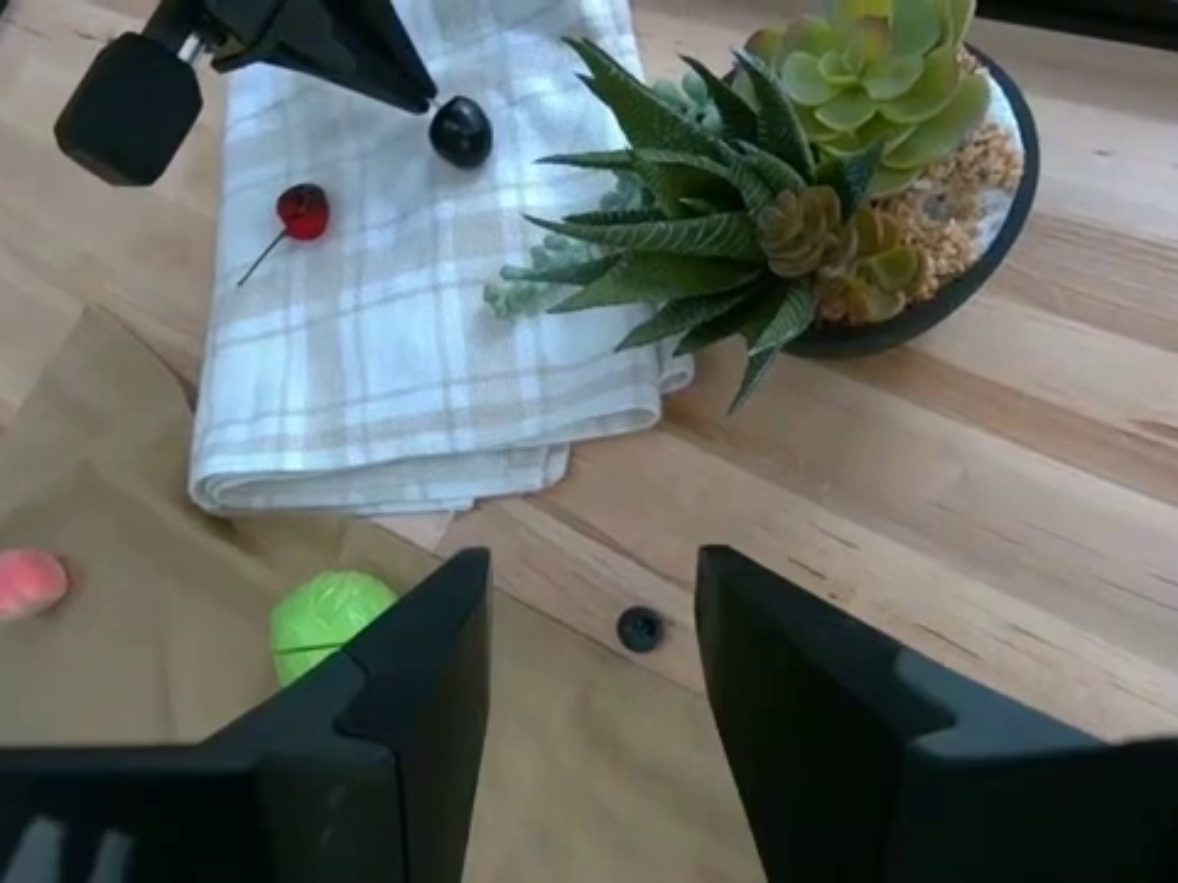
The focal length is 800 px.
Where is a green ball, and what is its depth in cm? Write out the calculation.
Pixel: (334, 604)
Edges: (274, 653), (370, 577)
Apparent size = sqrt((370 - 274)^2 + (653 - 577)^2) = 122 px
Real size: about 4.2 cm
Depth = focal length * real size / apparent size = 800 * 4.2 / 122 = 27.5 cm
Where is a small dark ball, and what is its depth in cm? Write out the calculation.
Pixel: (460, 126)
Edges: (438, 116), (489, 150)
Apparent size = sqrt((489 - 438)^2 + (150 - 116)^2) = 61 px
Real size: about 2.3 cm
Depth = focal length * real size / apparent size = 800 * 2.3 / 61 = 30.2 cm
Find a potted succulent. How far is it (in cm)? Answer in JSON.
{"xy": [811, 217], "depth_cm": 18.5}
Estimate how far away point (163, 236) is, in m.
0.410
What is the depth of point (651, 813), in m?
0.259
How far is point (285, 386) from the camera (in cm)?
32.8
